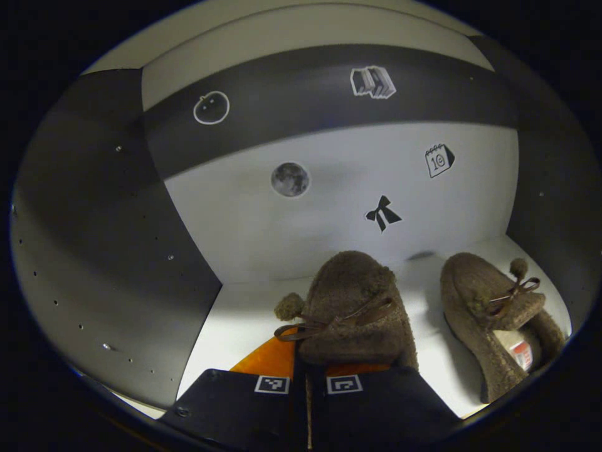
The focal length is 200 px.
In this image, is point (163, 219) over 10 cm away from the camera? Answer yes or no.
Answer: Yes.
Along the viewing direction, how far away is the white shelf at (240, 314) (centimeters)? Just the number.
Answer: 23.4
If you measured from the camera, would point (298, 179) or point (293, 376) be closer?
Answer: point (293, 376)
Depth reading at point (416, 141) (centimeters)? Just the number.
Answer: 16.4
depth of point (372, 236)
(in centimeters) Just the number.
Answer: 22.6
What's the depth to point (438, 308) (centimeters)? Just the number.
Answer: 16.3
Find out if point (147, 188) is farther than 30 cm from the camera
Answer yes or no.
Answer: No.
